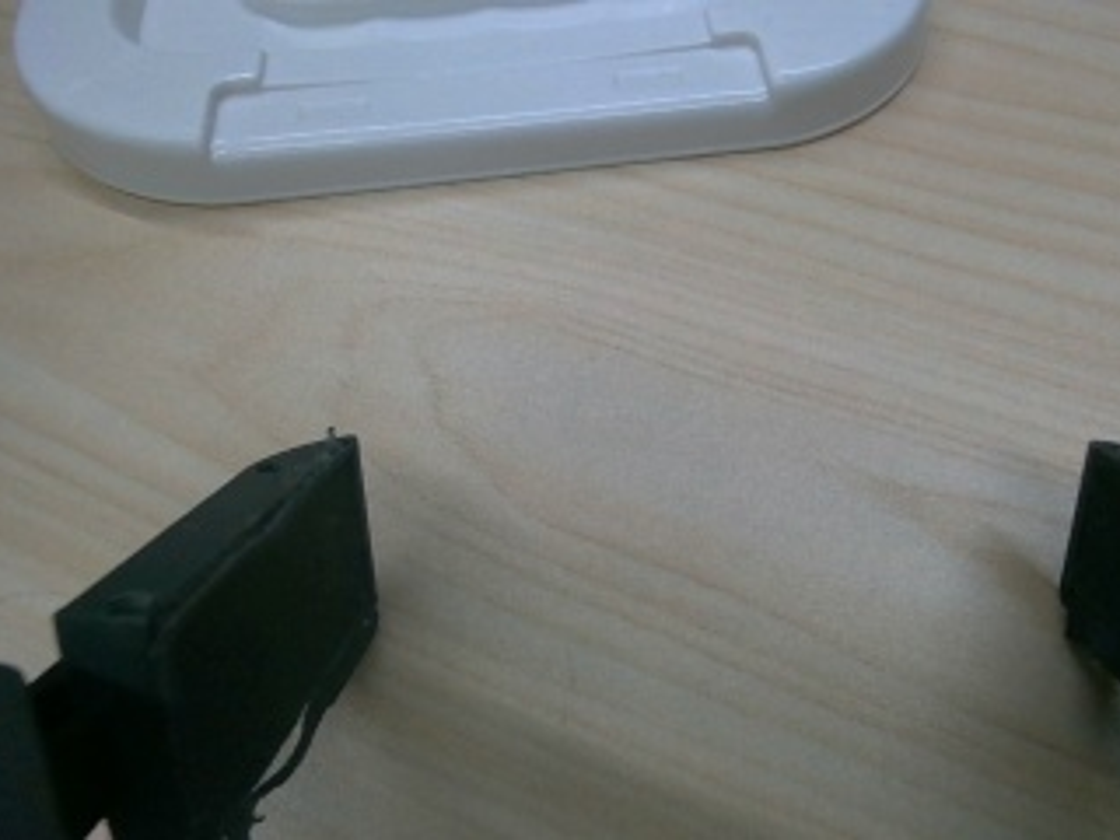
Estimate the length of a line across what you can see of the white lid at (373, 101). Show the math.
Physical size: about 14.5 cm
Opposite edges: (36, 101), (887, 101)
Size in the image = 887 - 36 = 851 px
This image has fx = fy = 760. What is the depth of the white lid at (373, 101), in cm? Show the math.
Distance from the camera = focal length * physical size / size in the image = 760 * 14.5 / 851 = 12.9 cm
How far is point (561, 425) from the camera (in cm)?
11.0
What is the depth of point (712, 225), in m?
0.127
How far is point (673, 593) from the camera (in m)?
0.098
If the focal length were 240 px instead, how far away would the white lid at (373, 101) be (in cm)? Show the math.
Distance from the camera = focal length * physical size / size in the image = 240 * 14.5 / 851 = 4.1 cm
